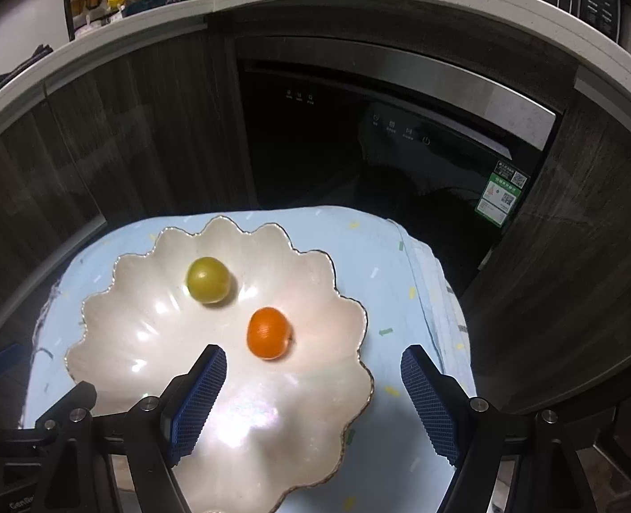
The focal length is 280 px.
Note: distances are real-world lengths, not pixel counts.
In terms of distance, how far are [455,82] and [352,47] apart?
6.04 inches

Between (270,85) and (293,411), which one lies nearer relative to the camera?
(293,411)

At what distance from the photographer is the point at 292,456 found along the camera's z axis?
6.79 inches

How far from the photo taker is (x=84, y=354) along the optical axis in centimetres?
18.6

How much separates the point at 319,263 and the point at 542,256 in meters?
0.294

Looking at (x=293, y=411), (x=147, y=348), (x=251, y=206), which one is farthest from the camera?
(x=251, y=206)

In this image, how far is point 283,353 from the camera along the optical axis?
24.8 cm

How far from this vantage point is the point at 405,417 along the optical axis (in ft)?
0.683

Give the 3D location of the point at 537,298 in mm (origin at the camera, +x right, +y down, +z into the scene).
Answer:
(324, 56, 301)

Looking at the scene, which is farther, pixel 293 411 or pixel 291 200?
pixel 291 200

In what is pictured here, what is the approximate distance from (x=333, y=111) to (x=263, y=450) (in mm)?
461

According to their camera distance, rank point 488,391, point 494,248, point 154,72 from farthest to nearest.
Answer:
point 488,391
point 154,72
point 494,248

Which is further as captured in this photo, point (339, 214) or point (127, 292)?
point (339, 214)

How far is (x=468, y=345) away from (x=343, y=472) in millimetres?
184

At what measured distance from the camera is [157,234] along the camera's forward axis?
362mm

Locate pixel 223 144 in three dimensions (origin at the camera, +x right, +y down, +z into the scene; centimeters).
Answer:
(-23.4, -29.0, 63.7)

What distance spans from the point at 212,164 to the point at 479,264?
0.640 m

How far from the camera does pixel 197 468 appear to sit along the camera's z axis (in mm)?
168

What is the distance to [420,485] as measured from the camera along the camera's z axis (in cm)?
16.3

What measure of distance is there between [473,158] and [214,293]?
33.5 centimetres

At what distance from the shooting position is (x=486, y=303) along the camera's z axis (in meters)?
0.387

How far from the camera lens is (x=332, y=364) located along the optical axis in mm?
218

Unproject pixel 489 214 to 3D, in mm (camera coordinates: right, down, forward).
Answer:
(230, -59, 308)
